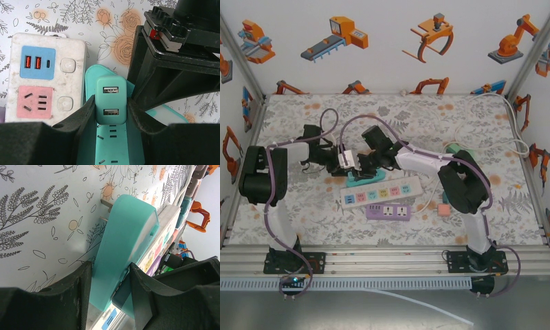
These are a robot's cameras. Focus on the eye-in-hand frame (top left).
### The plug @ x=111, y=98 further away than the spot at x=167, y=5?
Nope

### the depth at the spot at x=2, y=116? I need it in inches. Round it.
6 in

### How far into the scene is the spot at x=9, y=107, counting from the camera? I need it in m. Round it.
0.16 m

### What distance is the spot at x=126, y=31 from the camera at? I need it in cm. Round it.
21 cm

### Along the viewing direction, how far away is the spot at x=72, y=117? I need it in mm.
90 mm

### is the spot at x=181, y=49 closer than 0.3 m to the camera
Yep

